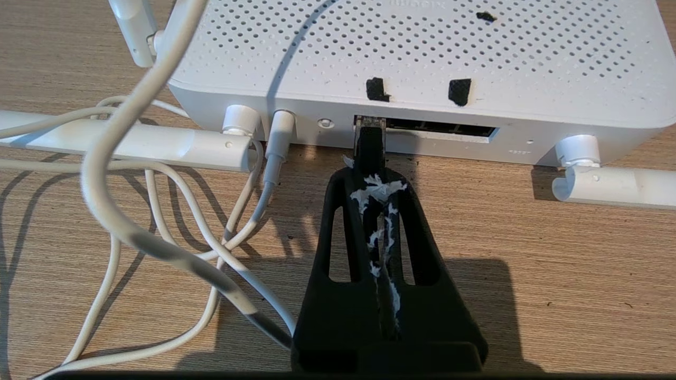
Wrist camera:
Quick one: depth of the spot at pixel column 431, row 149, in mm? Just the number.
146
